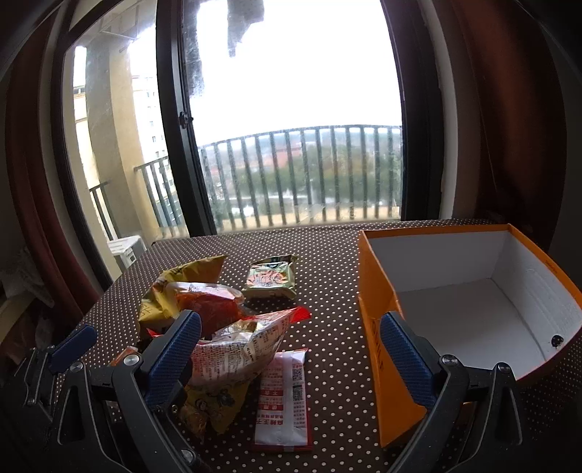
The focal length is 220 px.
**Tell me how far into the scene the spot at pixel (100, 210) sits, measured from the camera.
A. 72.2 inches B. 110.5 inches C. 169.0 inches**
A

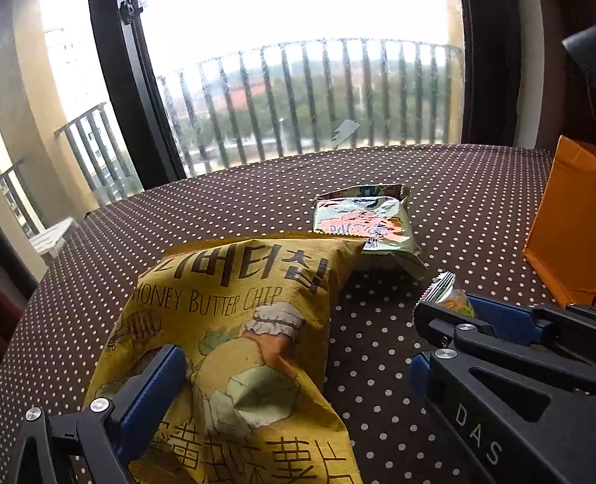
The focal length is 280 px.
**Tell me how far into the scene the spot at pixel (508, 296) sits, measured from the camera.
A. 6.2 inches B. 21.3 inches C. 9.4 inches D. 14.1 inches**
A

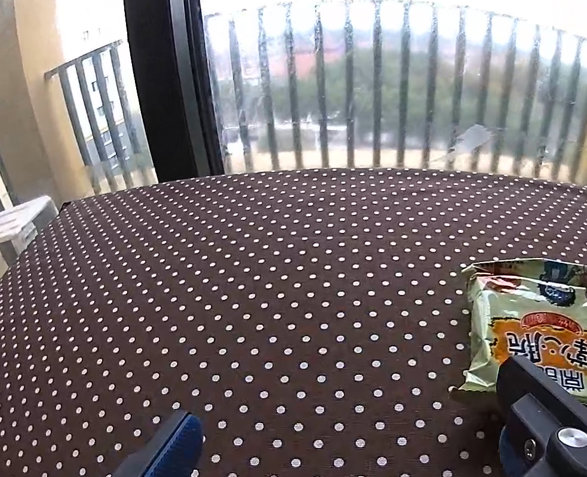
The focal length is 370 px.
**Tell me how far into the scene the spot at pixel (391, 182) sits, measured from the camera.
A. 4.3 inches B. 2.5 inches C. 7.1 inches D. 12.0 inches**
D

